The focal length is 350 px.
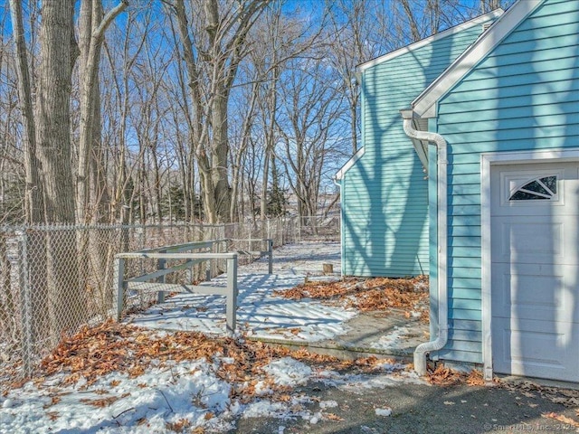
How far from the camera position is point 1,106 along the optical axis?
880 cm

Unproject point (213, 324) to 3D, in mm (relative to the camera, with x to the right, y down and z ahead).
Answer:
(-1001, 1421, 4656)

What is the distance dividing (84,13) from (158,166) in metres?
20.2

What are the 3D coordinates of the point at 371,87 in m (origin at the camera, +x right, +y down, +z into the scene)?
(2.01, -3.18, 8.62)

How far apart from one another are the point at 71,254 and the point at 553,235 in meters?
5.77

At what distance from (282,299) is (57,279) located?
10.8 ft

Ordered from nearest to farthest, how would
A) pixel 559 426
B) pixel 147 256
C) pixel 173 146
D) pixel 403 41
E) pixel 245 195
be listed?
1. pixel 559 426
2. pixel 147 256
3. pixel 403 41
4. pixel 173 146
5. pixel 245 195

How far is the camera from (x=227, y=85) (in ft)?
33.3

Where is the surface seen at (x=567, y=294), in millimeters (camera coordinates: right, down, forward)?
(2610, 726, 3297)

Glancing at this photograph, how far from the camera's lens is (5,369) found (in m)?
3.43

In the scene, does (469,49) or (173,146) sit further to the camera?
(173,146)

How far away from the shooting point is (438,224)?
363 cm

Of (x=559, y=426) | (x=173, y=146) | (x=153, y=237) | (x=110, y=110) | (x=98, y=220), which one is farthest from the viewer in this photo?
(x=173, y=146)

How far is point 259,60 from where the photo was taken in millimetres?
14492

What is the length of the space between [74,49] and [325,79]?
22.8 metres

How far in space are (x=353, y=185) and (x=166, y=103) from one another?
1235 centimetres

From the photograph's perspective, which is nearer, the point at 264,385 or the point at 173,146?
the point at 264,385

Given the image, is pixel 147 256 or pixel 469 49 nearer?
pixel 469 49

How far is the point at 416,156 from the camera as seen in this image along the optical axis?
8.17 meters

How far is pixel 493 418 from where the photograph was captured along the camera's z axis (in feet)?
9.14

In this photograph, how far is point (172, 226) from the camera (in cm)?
689

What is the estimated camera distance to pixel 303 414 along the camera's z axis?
2.82m

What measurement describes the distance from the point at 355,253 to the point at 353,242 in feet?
0.88
